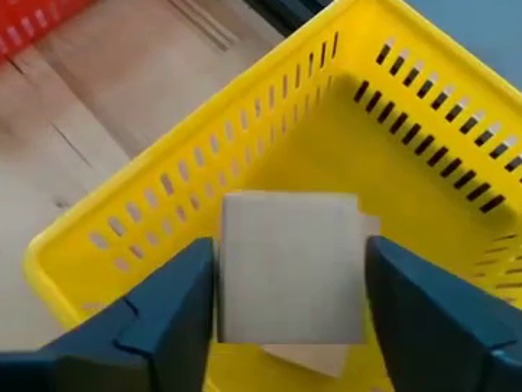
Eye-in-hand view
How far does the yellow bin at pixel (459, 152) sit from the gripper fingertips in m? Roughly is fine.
Approx. 0.11 m.
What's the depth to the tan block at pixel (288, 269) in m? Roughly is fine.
Approx. 0.10 m.
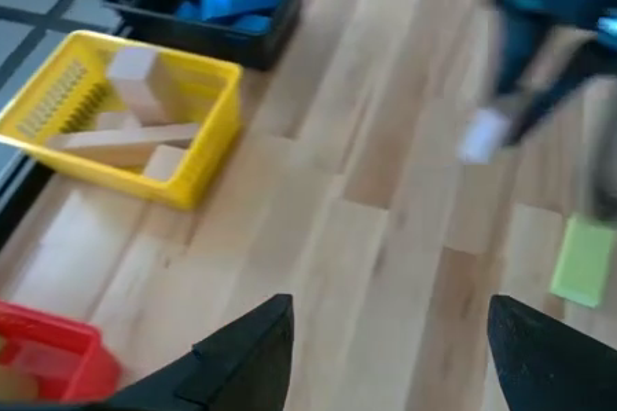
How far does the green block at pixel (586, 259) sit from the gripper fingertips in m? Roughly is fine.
Approx. 0.24 m.
